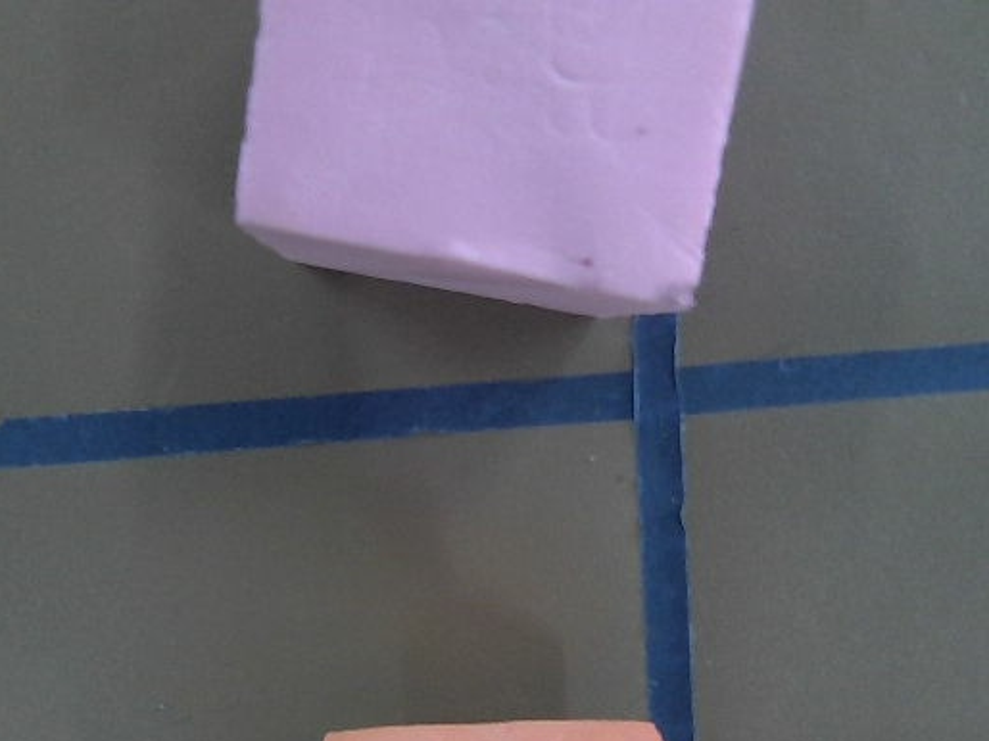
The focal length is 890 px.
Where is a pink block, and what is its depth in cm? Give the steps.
Pixel: (498, 148)
Edges: (250, 103), (719, 164)
Span in the image = √((719 - 250)² + (164 - 103)²) = 473 px
Real span ≈ 6.1 cm
Distance = focal length · real span / span in the image = 890 · 6.1 / 473 = 11.5 cm
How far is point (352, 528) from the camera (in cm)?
18.1
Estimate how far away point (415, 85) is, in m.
0.114
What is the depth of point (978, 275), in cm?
18.0
